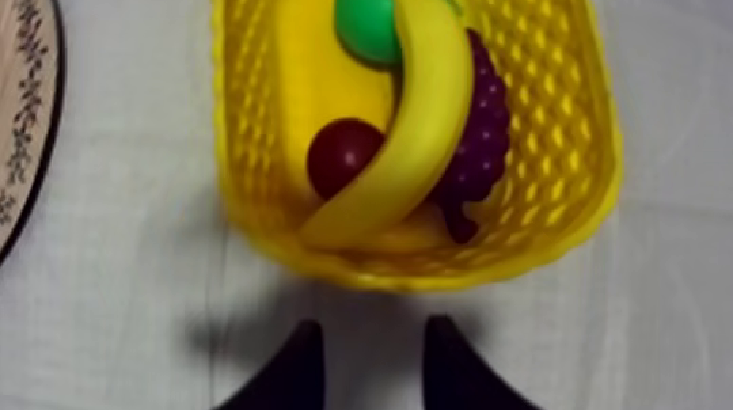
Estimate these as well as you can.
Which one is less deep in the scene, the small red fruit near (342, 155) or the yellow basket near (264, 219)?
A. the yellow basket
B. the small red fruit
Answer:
A. the yellow basket
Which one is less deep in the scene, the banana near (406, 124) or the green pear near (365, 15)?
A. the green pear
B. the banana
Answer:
B. the banana
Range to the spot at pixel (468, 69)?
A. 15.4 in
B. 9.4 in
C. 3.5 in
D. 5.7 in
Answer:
B. 9.4 in
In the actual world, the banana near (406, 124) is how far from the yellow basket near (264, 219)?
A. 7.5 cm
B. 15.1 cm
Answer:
A. 7.5 cm
